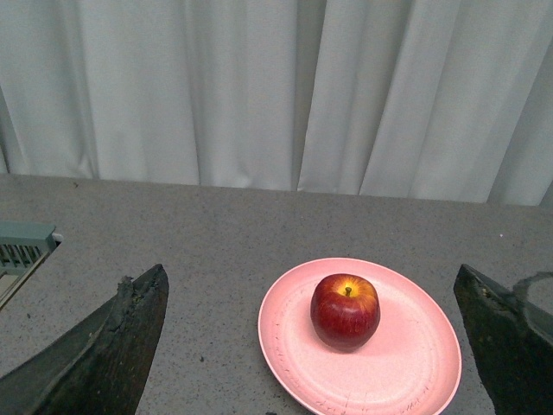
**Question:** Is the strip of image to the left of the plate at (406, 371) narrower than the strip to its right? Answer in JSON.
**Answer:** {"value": "no"}

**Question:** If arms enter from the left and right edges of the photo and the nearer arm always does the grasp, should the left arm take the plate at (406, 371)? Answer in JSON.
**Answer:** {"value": "no"}

